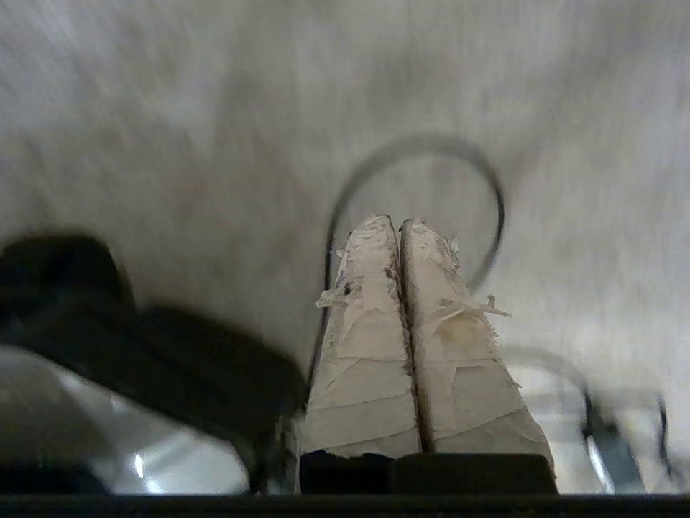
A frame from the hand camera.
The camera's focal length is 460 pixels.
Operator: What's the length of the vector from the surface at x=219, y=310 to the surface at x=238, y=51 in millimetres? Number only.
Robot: 283
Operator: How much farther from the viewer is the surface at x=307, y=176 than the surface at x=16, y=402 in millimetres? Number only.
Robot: 189
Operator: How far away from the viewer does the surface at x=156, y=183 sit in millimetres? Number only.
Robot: 492
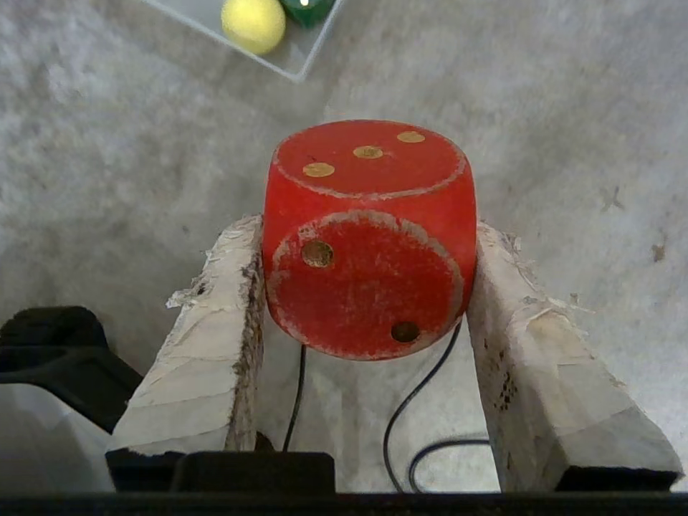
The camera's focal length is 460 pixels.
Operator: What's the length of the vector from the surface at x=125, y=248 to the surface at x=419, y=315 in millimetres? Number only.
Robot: 512
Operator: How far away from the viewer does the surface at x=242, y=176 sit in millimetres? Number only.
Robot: 529
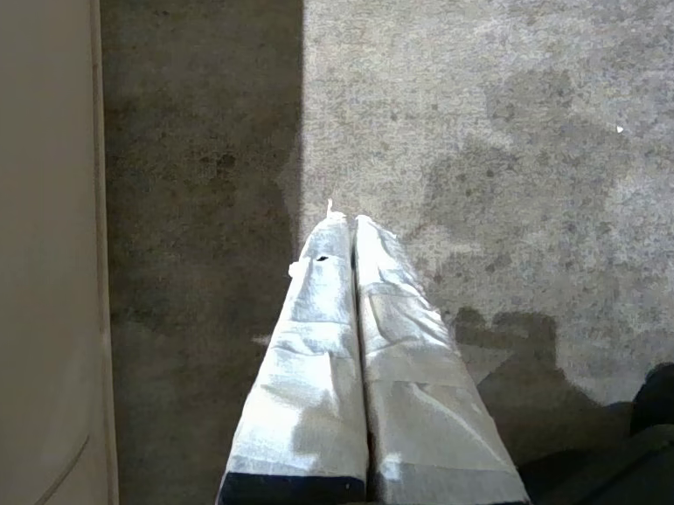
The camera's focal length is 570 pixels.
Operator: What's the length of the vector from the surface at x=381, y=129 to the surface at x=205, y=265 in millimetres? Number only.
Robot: 205
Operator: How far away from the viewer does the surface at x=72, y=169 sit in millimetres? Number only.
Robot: 304
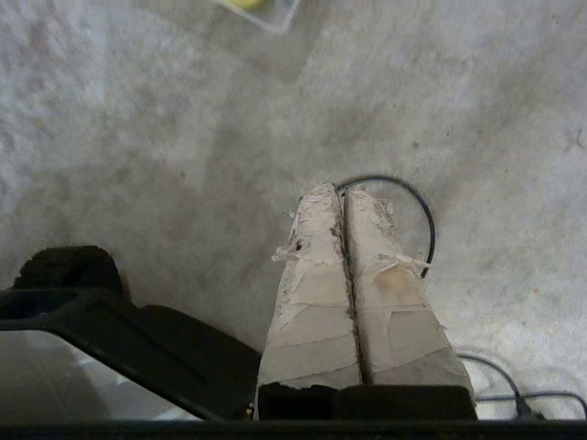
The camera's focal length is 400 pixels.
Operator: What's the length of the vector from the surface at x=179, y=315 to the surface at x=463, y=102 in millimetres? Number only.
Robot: 466
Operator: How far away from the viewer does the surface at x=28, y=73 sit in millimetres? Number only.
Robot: 502
